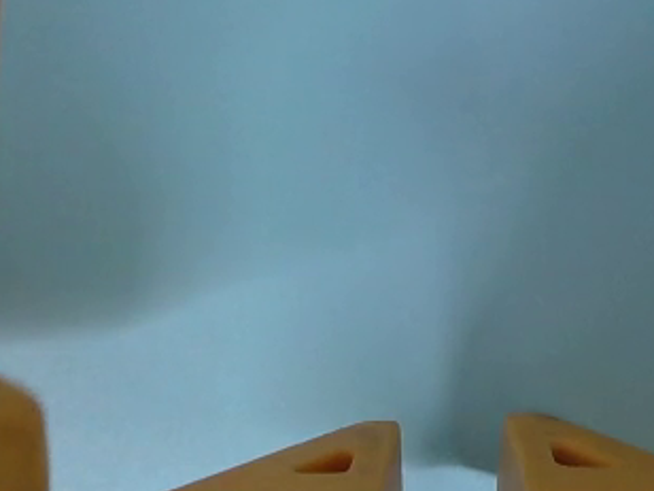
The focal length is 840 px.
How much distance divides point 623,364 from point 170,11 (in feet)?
0.212

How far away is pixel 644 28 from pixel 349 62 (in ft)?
0.108

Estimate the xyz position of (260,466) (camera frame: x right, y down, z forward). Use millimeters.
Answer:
(-6, 21, 83)

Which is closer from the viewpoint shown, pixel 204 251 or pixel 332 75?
pixel 332 75

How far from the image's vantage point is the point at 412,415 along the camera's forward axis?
100 millimetres

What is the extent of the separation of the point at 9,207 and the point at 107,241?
0.044ft

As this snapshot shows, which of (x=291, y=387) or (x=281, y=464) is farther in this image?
(x=291, y=387)

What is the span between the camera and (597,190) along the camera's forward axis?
7.1 centimetres

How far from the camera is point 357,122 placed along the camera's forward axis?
0.088 m

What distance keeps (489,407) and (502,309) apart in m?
0.013

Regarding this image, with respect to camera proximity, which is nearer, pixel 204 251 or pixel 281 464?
pixel 281 464

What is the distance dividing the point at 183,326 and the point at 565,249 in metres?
0.059

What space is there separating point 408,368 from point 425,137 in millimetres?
29

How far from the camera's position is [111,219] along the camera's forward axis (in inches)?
4.47

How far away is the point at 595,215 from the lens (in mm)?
72

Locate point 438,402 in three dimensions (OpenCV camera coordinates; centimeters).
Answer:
(1.3, 1.8, 9.6)

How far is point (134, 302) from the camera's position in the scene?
118mm

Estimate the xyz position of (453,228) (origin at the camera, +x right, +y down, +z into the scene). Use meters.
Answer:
(0.013, -0.002, 0.084)

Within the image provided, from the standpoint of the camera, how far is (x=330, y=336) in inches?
4.07

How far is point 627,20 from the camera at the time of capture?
6.3 centimetres

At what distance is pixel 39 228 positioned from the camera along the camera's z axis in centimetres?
11.5
